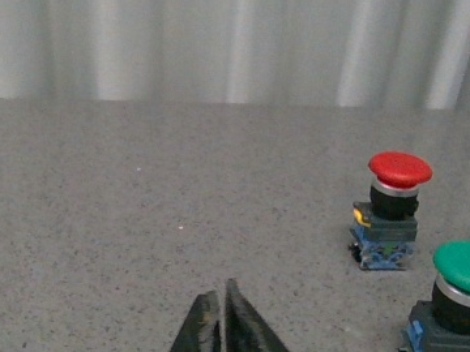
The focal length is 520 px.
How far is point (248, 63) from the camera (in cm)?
63.3
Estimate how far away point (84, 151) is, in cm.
52.8
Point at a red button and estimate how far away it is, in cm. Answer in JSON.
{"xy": [400, 170], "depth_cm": 32.7}
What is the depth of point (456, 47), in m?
0.616
